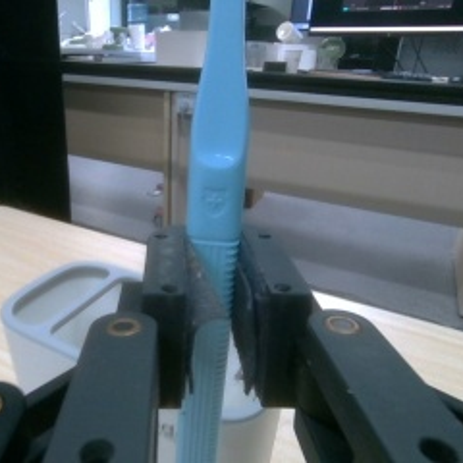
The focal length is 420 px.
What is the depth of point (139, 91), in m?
1.593
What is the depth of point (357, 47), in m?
1.649
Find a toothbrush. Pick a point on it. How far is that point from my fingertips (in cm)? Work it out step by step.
Where the fingertips would meet: pixel (204, 255), depth ≈ 11.2 cm
Toothbrush: pixel (220, 105), depth ≈ 8.4 cm
Forward = object depth - fingertip depth = 8.4 - 11.2 = -2.8 cm
Right of the fingertips ≈ 0.1 cm
Down from the fingertips ≈ -3.2 cm
Total distance = sqrt(forward^2 + right^2 + down^2) = sqrt((-2.8)^2 + 0.1^2 + (-3.2)^2) = 4.3 cm
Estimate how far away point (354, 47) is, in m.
1.656
